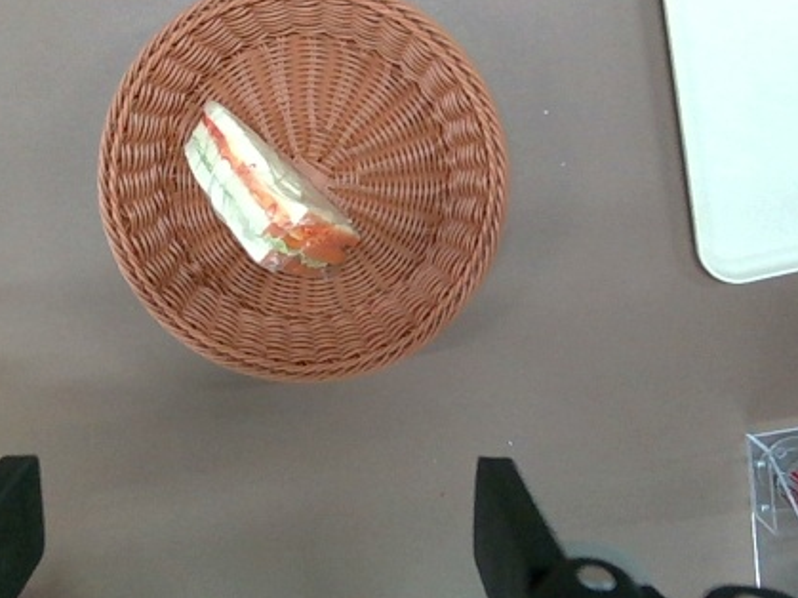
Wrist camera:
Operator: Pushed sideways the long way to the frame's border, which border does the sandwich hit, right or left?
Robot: right
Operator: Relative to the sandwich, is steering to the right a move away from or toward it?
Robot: away from
